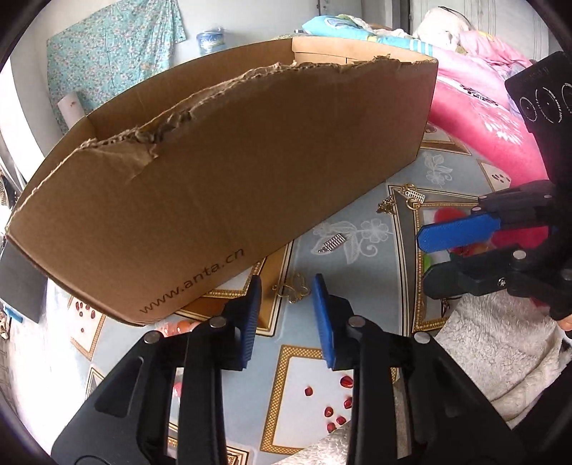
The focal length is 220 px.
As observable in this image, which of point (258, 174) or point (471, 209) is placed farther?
point (471, 209)

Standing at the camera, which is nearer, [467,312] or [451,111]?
[467,312]

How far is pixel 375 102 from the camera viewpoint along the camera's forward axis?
0.107 metres

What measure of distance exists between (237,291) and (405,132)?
17.8 centimetres

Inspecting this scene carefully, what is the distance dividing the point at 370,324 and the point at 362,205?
0.113 meters

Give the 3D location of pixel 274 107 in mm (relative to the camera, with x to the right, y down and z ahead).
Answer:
(-5, -45, 74)

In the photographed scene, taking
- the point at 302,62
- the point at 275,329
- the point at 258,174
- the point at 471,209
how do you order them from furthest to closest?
the point at 302,62 > the point at 471,209 > the point at 275,329 > the point at 258,174

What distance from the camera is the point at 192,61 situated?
0.629 ft

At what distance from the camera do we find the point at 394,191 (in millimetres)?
176

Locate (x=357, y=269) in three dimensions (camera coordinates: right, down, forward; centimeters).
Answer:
(4.5, 2.7, 13.5)

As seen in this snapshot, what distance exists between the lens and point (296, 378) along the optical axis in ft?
0.319

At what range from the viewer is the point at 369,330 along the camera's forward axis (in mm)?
71

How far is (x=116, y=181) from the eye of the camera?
0.179 feet

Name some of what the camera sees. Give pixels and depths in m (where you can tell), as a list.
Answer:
- gold butterfly charm (293, 292): 0.131 m
- pink quilt (479, 114)
- small silver comb charm (332, 244): 0.149 m
- brown cardboard box (222, 171): 0.080 m
- pink bead bracelet (178, 326)

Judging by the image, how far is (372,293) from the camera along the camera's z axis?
0.405ft

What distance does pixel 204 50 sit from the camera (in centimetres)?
134.0

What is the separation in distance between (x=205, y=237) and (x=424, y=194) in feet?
0.598

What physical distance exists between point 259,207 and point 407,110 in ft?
0.439
